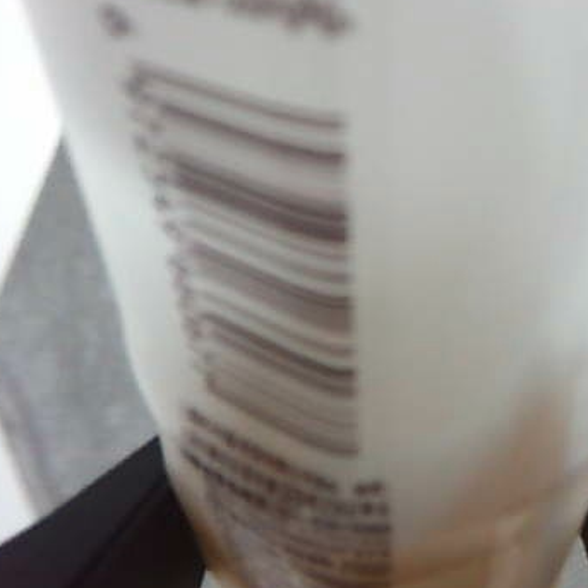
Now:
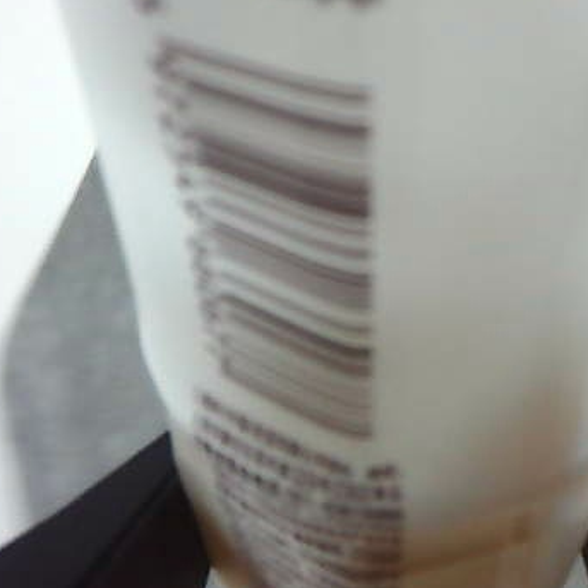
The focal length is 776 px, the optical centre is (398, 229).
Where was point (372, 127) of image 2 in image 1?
moved
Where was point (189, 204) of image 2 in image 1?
moved
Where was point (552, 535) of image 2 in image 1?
moved
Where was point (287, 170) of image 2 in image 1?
moved
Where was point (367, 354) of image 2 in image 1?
moved
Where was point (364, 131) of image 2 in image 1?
moved
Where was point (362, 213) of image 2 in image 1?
moved
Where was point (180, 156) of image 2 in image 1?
moved
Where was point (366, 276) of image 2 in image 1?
moved
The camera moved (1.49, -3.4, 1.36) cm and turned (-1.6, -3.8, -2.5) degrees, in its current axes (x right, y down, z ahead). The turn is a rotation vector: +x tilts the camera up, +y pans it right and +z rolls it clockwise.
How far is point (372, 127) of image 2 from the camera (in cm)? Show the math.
In image 1: it moved, so can't triangulate
Depth: about 8.1 cm
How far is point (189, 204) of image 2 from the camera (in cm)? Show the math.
In image 1: it moved, so can't triangulate
Depth: about 8.2 cm
